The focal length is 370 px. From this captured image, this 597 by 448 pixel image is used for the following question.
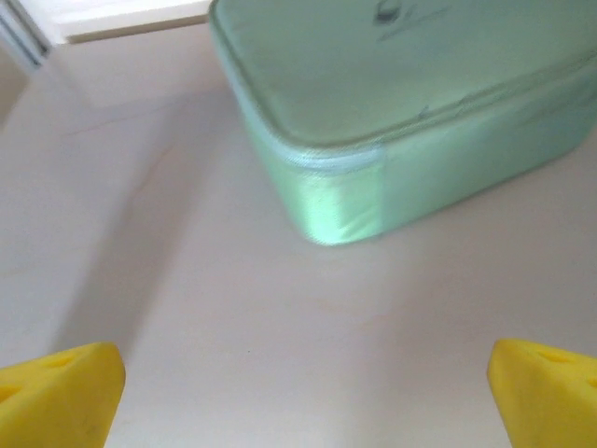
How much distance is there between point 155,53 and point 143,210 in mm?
249

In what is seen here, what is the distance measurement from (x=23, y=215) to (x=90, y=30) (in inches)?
12.23

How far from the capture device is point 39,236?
0.31m

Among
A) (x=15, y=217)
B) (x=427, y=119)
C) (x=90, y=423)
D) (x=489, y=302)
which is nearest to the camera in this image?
(x=90, y=423)

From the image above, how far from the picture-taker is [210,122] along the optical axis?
0.36 m

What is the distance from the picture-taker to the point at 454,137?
0.21m

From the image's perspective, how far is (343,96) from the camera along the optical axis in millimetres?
215

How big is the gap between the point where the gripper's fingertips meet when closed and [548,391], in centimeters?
5.3

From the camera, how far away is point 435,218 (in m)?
0.27

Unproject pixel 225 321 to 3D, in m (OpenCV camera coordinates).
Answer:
(-0.049, 0.066, 0.245)

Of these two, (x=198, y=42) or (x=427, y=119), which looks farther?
(x=198, y=42)

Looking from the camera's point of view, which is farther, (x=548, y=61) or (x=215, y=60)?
(x=215, y=60)

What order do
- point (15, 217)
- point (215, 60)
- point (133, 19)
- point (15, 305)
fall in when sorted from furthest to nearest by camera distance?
point (133, 19) > point (215, 60) > point (15, 217) > point (15, 305)

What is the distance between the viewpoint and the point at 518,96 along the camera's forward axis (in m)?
0.21

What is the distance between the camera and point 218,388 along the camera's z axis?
22.2cm

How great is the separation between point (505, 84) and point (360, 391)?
0.632ft

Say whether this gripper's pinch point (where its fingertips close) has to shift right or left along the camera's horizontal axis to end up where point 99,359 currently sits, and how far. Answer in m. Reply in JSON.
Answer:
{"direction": "left", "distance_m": 0.048}

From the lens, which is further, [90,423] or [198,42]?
[198,42]

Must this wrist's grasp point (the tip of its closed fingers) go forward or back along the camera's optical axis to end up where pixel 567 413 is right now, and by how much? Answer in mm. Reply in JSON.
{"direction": "back", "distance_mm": 25}

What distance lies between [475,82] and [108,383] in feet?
0.73

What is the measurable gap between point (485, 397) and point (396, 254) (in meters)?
0.10

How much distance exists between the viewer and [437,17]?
0.25 meters

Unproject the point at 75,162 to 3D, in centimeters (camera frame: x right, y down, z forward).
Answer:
(-22.1, -6.0, 35.9)

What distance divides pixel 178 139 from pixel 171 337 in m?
0.20

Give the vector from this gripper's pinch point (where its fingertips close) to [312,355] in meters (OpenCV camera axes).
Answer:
(0.006, 0.046, 0.132)

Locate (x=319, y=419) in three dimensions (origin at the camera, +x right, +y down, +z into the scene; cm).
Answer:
(1.1, 11.0, 20.5)

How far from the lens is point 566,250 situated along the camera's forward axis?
23.8 centimetres
